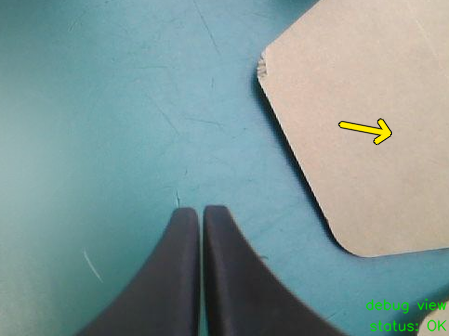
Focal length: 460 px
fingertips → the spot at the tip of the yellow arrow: 18.2 cm
